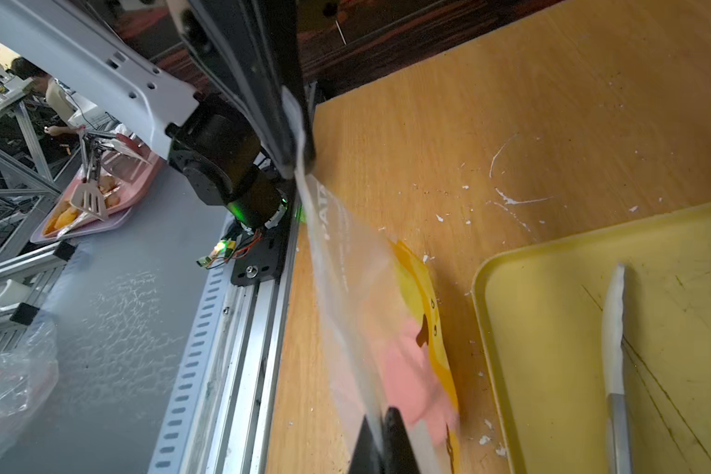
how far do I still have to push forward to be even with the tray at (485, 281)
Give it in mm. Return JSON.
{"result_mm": 170}
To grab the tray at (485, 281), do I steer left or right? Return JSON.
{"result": "right"}
